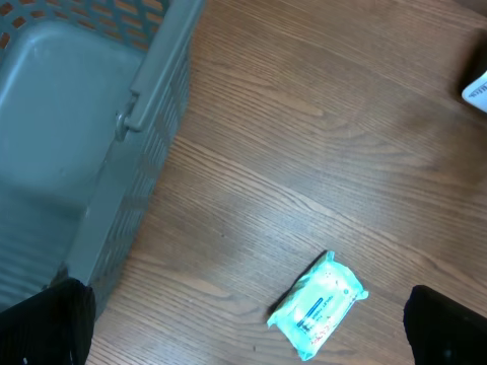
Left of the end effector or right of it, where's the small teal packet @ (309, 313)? right
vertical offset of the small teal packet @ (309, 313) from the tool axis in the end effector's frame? down by 26.1cm
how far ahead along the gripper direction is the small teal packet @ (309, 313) 23.2cm
